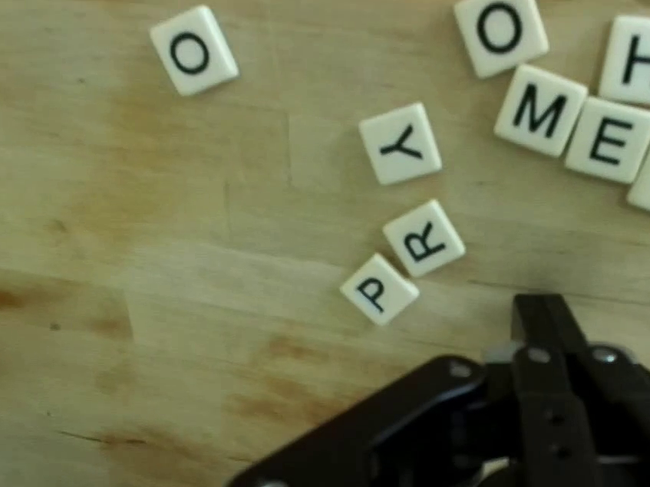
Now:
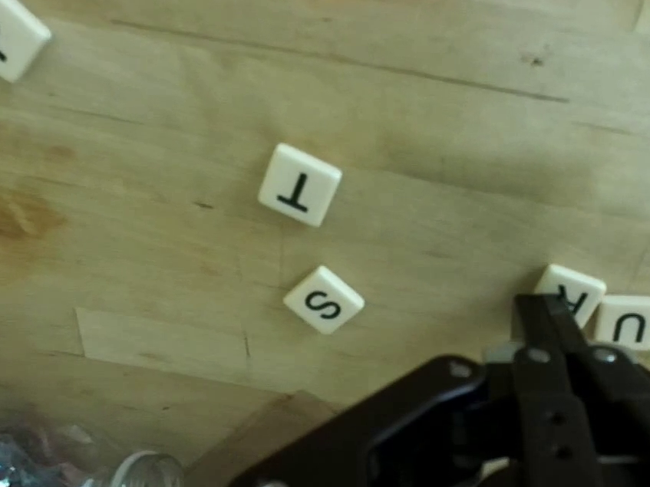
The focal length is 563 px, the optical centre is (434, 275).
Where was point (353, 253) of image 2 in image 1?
hidden
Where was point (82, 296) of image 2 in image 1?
hidden
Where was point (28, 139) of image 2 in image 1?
[374, 361]
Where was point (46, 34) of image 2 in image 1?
[416, 293]
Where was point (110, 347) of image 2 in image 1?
out of view
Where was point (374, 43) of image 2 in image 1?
out of view
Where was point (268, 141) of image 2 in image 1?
hidden
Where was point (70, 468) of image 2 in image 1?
out of view
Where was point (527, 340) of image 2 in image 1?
on the gripper
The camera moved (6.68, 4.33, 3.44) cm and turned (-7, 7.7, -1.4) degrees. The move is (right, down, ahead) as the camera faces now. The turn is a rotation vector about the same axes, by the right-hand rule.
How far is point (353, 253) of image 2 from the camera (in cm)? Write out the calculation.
Match in image 1: hidden, so can't triangulate
Depth by eye ≈ 17.1 cm
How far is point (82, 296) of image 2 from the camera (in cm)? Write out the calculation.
Match in image 1: hidden, so can't triangulate
Depth by eye ≈ 18.8 cm
